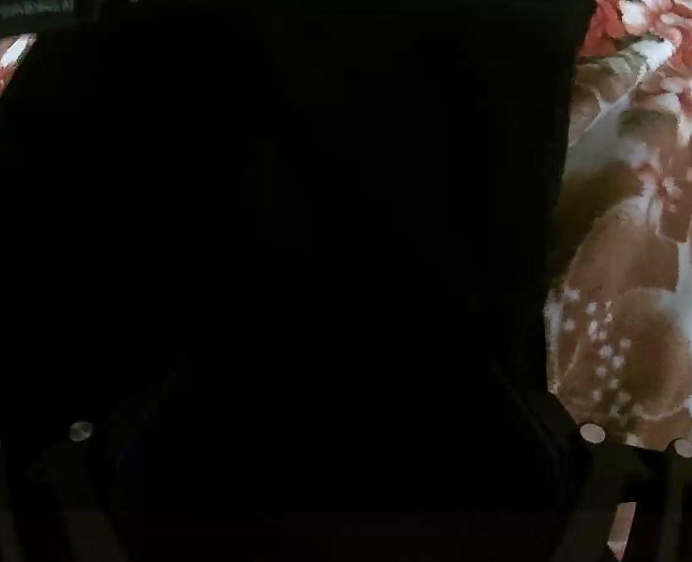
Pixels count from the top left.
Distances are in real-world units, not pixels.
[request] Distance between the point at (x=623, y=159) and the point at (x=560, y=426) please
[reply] 13.6 cm.
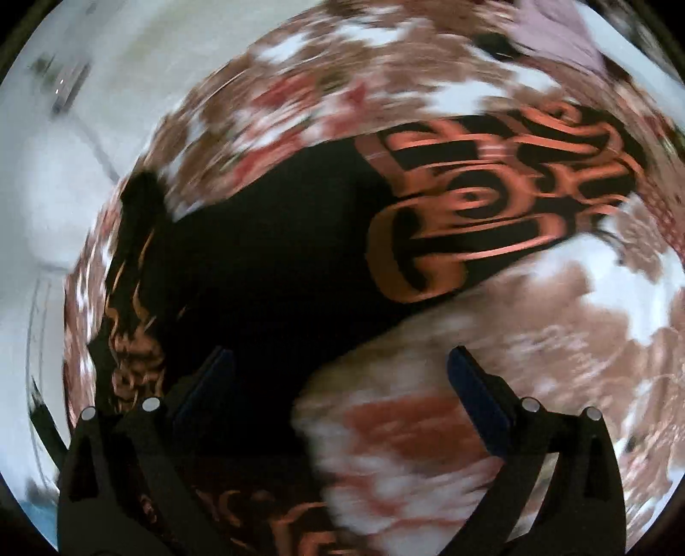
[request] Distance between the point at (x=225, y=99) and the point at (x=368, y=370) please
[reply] 59.3 cm.
